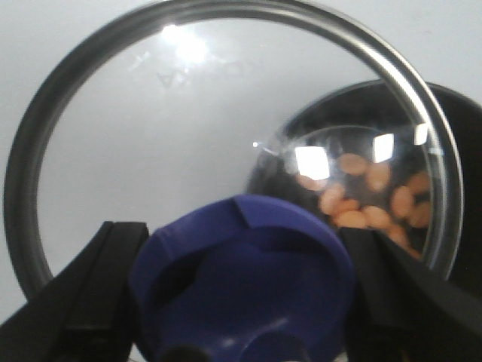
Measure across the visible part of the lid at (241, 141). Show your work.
Real size ≈ 17.7 cm
Opposite edges: (12, 151), (450, 132)
Apparent size = sqrt((450 - 12)^2 + (151 - 132)^2) = 438 px
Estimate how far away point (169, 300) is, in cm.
8.7
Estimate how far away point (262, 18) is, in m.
0.155
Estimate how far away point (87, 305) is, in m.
0.075
